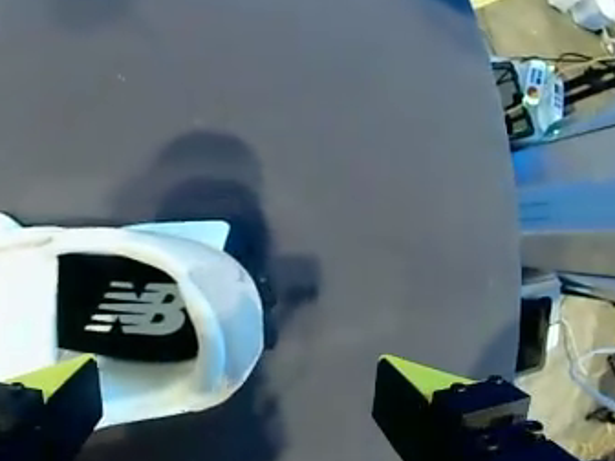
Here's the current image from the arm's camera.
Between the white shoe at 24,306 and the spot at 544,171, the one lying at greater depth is the spot at 544,171.
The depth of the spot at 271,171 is 24.8 centimeters.
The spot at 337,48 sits 26.2 centimeters from the camera.
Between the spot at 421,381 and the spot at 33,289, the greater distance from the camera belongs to the spot at 33,289.
